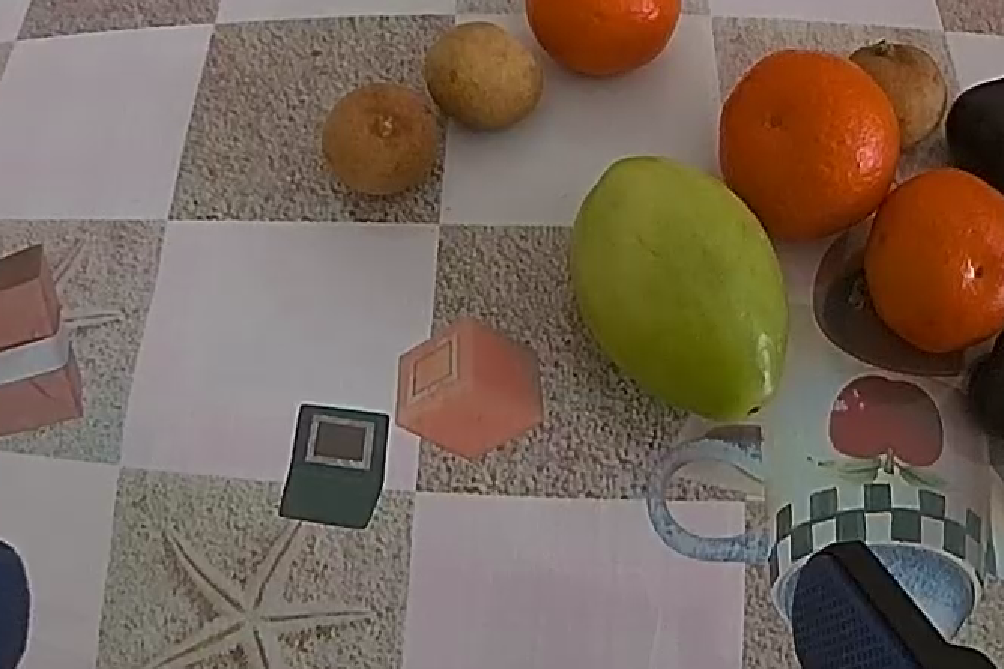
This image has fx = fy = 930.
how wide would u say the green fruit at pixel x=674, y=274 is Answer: About 5.0 cm
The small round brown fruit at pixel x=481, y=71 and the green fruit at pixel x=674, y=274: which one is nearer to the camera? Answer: The green fruit
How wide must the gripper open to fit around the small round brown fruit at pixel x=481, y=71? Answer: About 2.6 cm
